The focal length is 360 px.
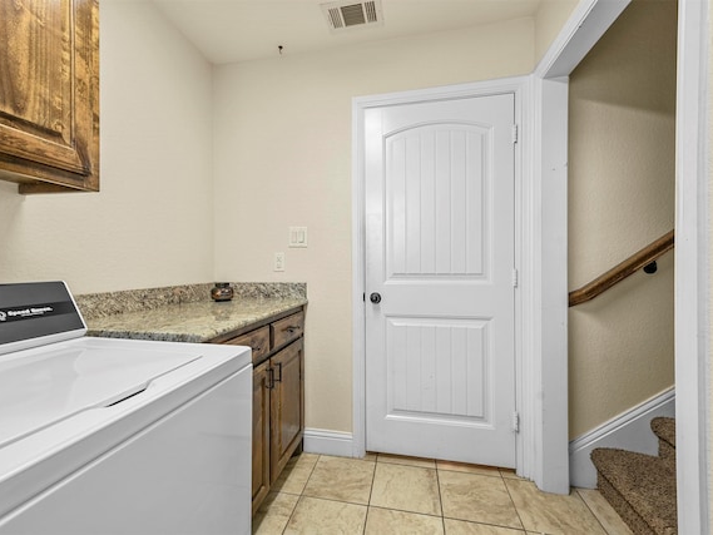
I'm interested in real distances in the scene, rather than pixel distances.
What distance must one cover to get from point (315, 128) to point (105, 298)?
4.62 feet

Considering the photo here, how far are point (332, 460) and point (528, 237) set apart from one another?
5.25ft

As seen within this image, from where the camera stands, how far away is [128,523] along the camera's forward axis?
53cm

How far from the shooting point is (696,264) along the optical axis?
2.42 feet

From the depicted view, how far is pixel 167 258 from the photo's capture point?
183 centimetres

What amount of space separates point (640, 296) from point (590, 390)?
0.52m

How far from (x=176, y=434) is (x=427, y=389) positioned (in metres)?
1.57

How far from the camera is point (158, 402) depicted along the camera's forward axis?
1.99 feet

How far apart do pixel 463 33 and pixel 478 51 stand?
135mm

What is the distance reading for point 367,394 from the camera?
206 centimetres

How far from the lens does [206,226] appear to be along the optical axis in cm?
217

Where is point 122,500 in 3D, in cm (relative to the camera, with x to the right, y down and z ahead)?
(-35, 35, 52)

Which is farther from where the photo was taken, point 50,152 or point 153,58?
point 153,58

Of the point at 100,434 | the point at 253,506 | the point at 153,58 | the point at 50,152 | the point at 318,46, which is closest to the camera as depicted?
the point at 100,434

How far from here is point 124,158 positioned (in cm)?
158

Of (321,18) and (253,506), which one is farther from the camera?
(321,18)

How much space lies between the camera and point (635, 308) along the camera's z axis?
1.76 meters

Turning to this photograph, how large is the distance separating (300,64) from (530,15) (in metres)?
1.27

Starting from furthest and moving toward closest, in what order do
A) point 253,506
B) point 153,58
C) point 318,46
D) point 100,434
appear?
point 318,46 → point 153,58 → point 253,506 → point 100,434

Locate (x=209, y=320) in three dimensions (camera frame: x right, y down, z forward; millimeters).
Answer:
(-552, 198, 1318)

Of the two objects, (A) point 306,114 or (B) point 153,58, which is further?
(A) point 306,114

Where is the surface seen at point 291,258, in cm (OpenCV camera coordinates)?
(-40, -5, 214)

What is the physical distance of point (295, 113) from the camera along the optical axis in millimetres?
2139
